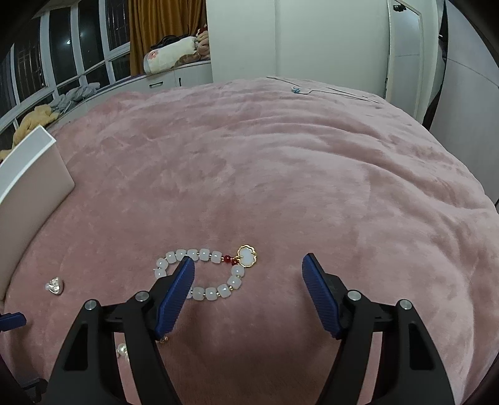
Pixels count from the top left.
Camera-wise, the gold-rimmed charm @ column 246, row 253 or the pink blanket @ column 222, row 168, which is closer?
The gold-rimmed charm

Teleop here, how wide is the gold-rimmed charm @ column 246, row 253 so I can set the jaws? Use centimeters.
1.5 cm

